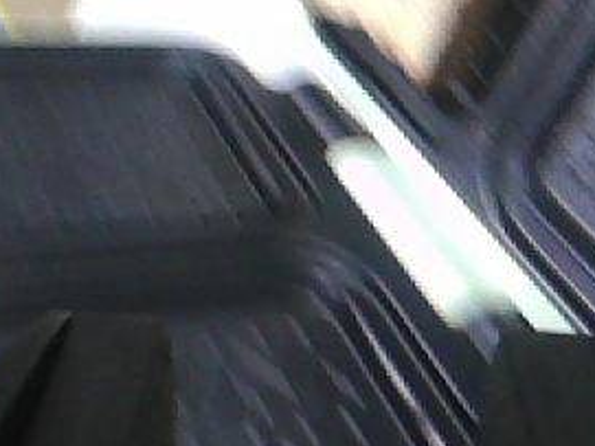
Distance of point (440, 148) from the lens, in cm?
approx. 32.7 centimeters
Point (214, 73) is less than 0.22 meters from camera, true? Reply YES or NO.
NO
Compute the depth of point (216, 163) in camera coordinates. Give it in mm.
approx. 334 millimeters
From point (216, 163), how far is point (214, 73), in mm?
approx. 52 millimeters
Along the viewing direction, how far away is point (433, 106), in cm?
approx. 33.2 centimeters
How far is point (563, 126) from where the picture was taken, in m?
approx. 0.291 meters
